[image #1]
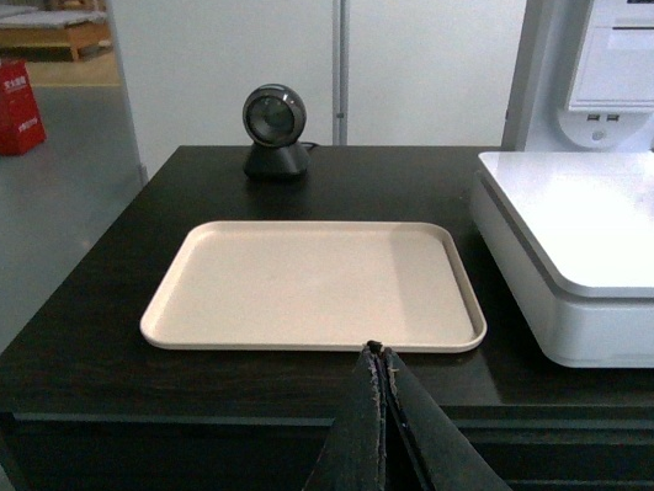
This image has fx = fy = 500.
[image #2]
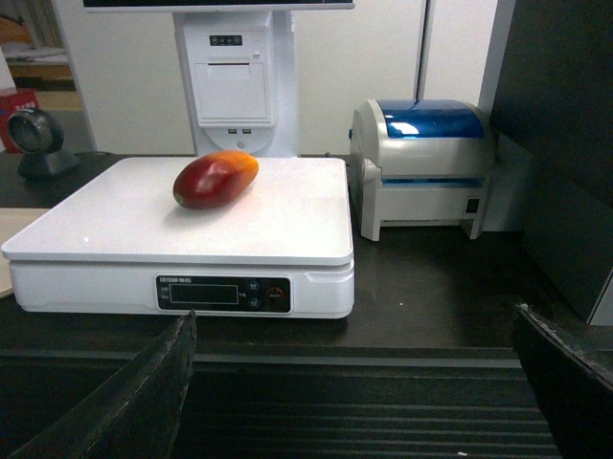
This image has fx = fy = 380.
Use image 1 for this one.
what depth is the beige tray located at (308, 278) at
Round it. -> About 20 inches
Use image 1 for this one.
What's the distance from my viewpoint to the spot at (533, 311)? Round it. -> About 16 inches
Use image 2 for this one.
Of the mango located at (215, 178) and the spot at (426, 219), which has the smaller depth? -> The mango located at (215, 178)
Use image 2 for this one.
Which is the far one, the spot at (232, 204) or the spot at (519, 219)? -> The spot at (519, 219)
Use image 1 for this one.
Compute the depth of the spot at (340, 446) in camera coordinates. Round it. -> About 3 inches
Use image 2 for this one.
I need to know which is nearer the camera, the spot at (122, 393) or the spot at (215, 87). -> The spot at (122, 393)
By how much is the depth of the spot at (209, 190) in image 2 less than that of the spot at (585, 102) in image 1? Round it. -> 7 inches
